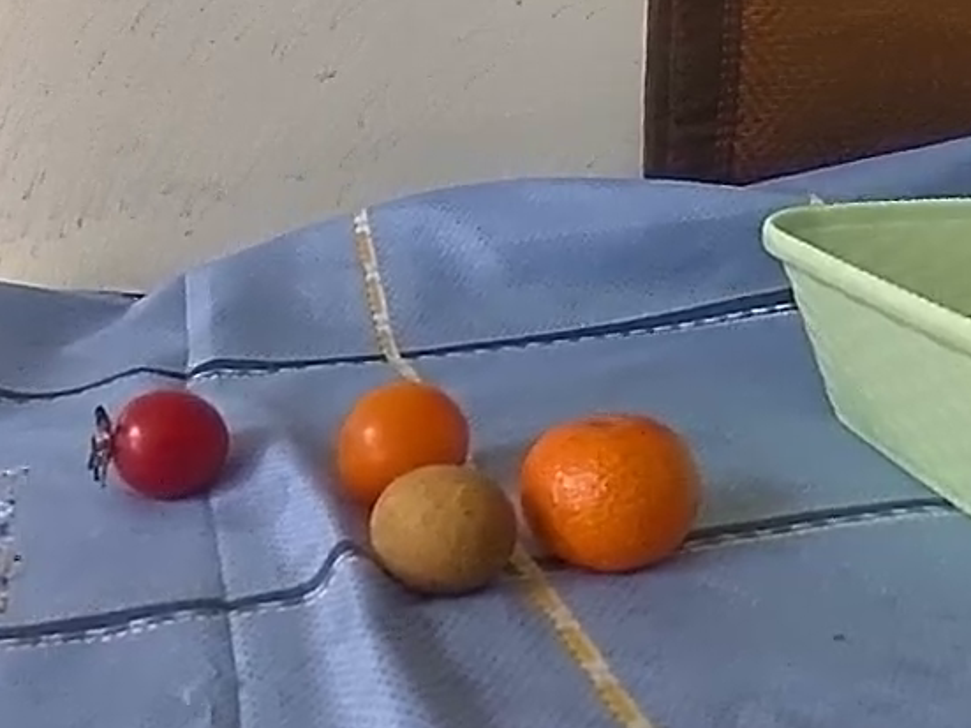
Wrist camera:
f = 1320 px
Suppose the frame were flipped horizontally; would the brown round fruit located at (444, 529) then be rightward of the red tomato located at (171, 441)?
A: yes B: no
B: no
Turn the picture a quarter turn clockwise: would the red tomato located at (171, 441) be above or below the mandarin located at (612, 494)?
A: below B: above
B: above
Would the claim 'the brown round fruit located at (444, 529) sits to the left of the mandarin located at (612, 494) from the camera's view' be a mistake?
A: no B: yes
A: no
